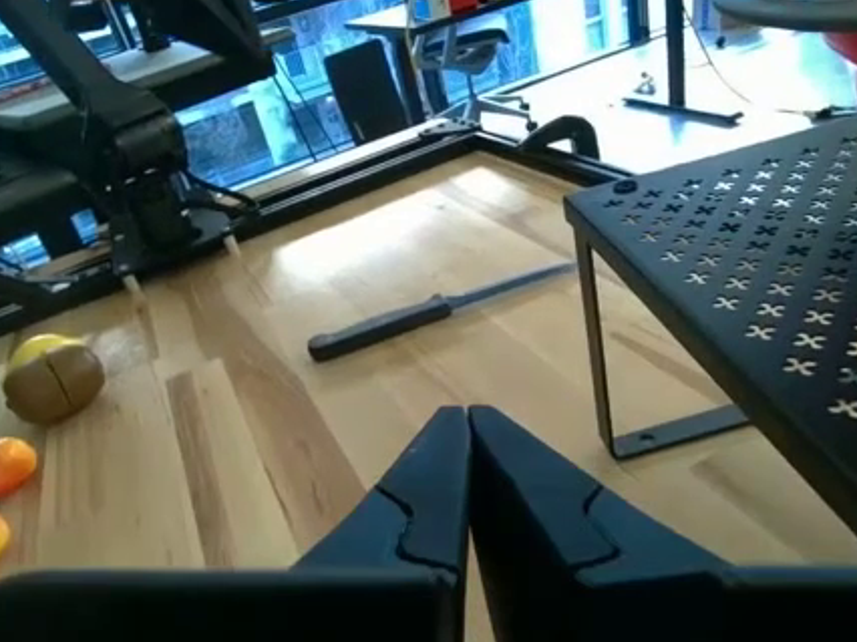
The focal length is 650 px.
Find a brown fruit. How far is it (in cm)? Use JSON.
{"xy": [53, 385], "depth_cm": 46.1}
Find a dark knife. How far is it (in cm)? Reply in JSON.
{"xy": [397, 323], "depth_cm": 47.0}
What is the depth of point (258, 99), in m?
3.524
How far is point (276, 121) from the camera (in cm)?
355.4
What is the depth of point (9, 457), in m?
0.412
